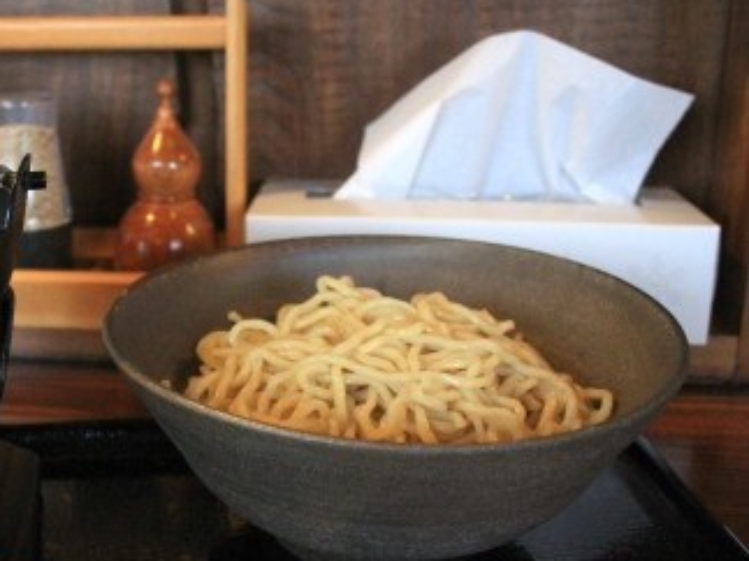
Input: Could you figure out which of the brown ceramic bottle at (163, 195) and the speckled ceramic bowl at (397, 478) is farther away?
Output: brown ceramic bottle
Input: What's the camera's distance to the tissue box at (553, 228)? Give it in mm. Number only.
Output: 769
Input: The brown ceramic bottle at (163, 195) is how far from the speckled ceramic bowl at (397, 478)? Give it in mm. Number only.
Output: 291
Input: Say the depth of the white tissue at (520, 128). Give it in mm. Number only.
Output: 810
